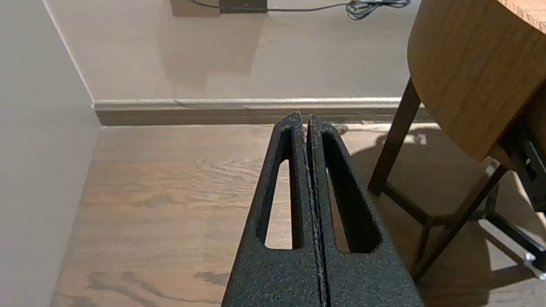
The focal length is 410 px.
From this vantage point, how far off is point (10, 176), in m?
Around 0.562 m.
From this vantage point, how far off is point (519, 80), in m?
Around 0.322 m.
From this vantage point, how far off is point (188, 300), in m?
Around 0.678 m.
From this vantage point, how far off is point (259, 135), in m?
Around 0.893 m.
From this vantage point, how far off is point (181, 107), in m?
Around 0.866 m.
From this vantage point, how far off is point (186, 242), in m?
Around 0.739 m.
